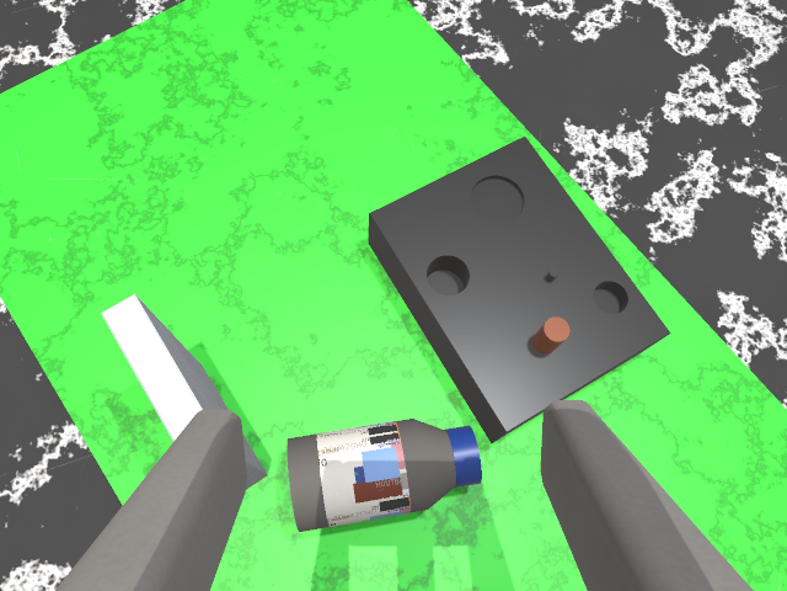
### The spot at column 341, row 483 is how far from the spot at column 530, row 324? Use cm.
12.9 cm.

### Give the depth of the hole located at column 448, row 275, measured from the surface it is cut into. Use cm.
2.2 cm.

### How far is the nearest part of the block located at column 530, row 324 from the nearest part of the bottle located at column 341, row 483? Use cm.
1.1 cm.

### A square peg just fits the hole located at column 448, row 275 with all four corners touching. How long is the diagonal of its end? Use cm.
2.4 cm.

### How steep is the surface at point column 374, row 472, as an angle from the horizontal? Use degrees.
7°.

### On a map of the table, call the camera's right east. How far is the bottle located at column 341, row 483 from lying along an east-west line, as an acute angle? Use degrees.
9°.

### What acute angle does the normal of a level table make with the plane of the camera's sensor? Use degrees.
70°.

